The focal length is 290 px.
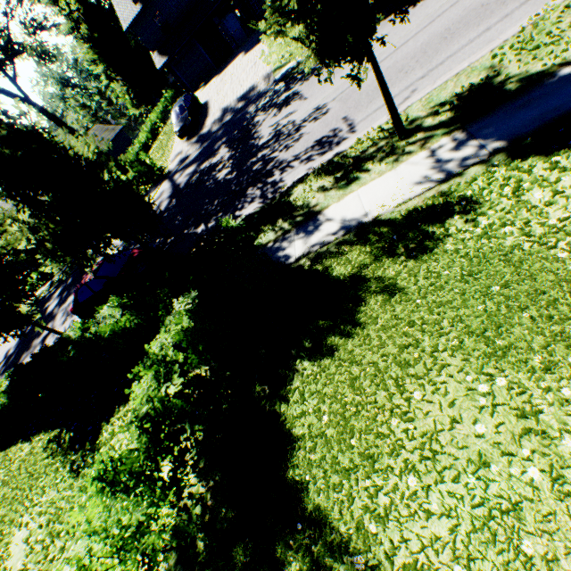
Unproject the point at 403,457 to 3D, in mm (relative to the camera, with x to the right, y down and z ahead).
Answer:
(1258, 1828, 3039)

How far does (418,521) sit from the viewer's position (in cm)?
261

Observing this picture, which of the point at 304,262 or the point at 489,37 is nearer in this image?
the point at 304,262

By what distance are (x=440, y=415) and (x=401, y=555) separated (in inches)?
51.2

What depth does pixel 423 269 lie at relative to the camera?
4352 mm

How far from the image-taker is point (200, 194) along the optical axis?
45.0 feet

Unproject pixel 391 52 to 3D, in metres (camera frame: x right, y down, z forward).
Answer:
(3.47, -7.65, 9.36)

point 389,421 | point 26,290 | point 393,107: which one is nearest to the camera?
point 389,421

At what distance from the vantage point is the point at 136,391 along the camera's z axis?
4324mm

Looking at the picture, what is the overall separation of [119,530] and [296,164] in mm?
9256

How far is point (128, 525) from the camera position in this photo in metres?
2.90

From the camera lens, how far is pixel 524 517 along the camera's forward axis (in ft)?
7.48

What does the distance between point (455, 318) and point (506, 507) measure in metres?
1.91

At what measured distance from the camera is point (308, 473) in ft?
11.2

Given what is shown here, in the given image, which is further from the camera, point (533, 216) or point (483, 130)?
point (483, 130)

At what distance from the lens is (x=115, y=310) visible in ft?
23.3

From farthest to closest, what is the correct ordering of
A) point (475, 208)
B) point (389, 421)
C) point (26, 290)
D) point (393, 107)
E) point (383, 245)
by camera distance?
point (26, 290)
point (393, 107)
point (383, 245)
point (475, 208)
point (389, 421)

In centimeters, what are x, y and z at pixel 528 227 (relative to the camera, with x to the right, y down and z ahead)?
(323, -76, 379)

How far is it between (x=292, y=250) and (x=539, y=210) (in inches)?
173

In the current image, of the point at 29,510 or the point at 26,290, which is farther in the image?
the point at 26,290

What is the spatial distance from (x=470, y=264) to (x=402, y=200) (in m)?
2.08

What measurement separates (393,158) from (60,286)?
90.0ft

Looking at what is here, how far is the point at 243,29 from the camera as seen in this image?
26328 millimetres
